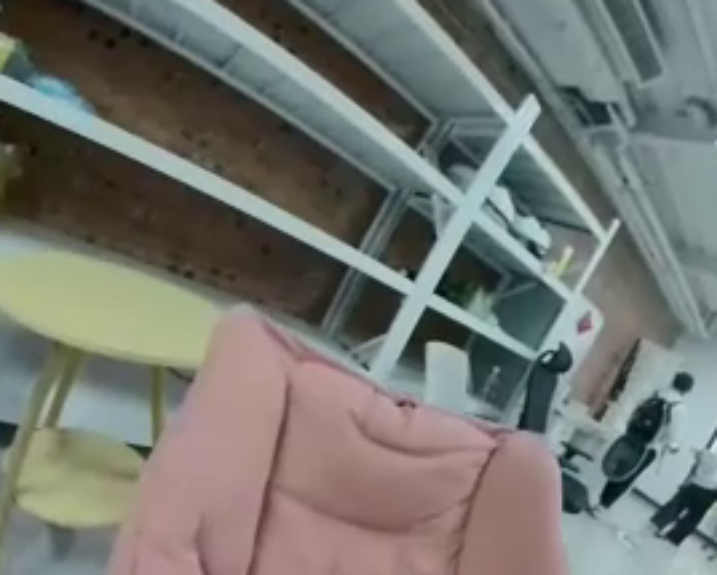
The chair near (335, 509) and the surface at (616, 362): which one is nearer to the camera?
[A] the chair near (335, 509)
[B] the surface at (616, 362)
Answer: [A] the chair near (335, 509)
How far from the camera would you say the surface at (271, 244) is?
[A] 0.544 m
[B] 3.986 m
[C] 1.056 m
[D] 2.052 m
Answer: [D] 2.052 m
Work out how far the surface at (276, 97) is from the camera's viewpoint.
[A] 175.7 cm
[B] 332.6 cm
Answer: [A] 175.7 cm
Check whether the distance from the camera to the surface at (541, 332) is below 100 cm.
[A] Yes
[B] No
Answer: [B] No
